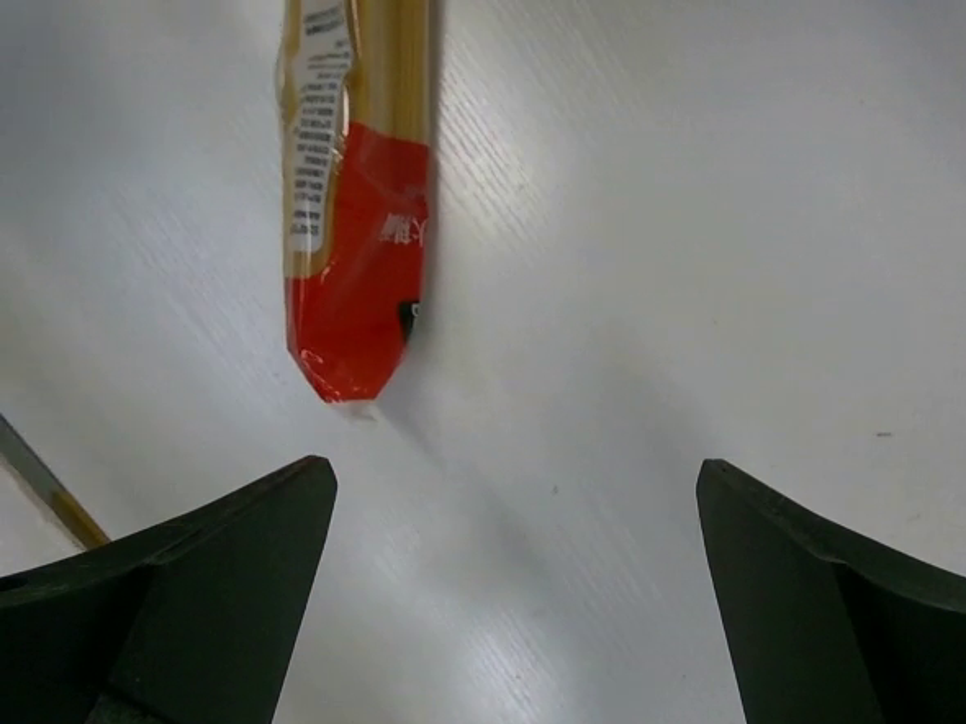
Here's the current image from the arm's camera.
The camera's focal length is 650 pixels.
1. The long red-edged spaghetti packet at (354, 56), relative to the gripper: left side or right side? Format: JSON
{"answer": "left"}
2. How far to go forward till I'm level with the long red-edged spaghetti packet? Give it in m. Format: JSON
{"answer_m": 0.152}
